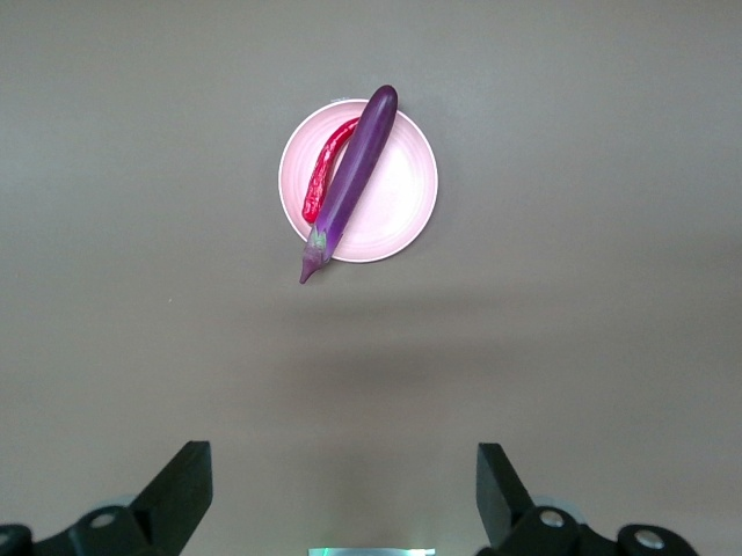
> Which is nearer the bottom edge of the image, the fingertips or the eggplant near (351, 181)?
the fingertips
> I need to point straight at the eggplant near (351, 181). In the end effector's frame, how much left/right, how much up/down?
left 0.7in / up 5.9in
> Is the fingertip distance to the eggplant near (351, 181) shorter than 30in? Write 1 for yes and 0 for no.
1
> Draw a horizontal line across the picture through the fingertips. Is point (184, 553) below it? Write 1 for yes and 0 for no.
1
